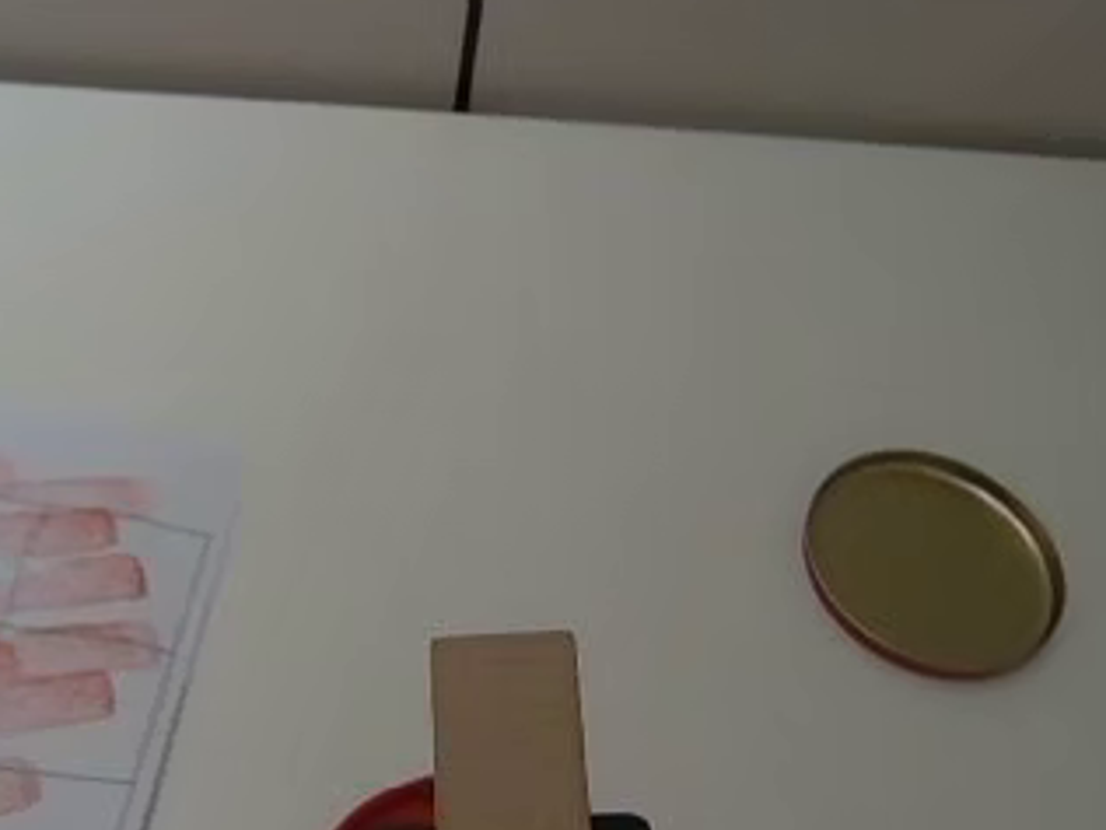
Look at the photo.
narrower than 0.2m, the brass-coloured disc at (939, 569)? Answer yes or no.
yes

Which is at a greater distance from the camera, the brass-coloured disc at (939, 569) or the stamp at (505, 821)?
the brass-coloured disc

